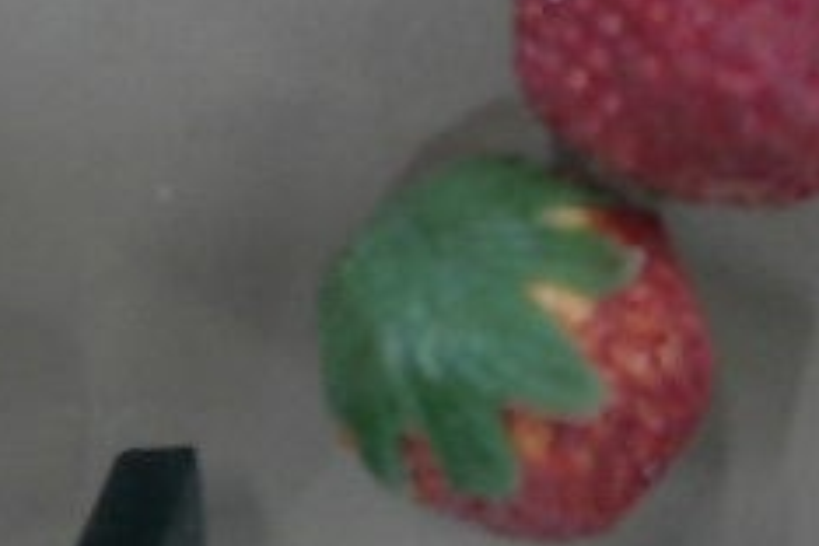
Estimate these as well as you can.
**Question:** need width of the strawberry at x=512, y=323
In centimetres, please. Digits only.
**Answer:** 3.2

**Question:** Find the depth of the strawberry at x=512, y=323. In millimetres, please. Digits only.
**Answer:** 125

